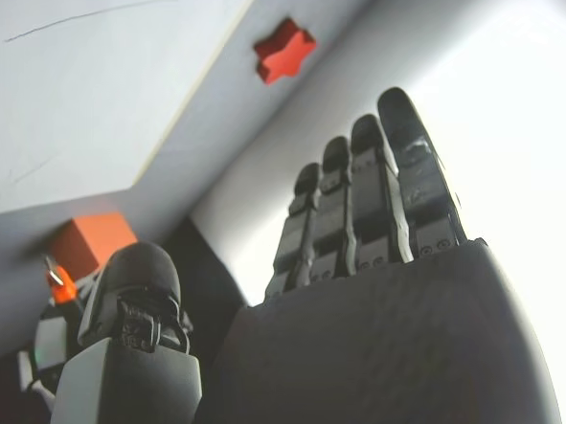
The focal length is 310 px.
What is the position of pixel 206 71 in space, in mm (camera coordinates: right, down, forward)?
(-62, -115, 264)

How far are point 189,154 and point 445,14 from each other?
315 millimetres

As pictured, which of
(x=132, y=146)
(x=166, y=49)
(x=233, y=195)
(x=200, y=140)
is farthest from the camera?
(x=233, y=195)

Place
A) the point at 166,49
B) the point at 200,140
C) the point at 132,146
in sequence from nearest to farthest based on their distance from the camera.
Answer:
the point at 166,49 → the point at 132,146 → the point at 200,140

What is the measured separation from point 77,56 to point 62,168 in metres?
0.11

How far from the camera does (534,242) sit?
1.087ft

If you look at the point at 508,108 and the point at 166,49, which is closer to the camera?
the point at 166,49

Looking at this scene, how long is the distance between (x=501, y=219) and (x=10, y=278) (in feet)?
1.79

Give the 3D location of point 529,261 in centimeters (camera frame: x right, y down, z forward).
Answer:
(28.5, 5.7, 33.9)

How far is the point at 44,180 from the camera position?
251mm

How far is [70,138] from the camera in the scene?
0.23 meters

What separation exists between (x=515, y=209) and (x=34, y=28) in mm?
427

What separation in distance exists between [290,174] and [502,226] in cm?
27.1

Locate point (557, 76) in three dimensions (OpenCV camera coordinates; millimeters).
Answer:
(272, -135, 291)

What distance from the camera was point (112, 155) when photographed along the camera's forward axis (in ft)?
0.92

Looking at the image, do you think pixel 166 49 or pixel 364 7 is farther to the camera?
pixel 364 7

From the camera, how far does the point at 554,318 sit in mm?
338

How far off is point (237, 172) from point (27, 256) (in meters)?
0.27

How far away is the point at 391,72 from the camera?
0.35 meters

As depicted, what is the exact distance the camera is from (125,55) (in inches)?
7.88

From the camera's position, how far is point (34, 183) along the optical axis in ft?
0.81

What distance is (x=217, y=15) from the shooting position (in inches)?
8.72

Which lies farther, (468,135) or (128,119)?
(468,135)
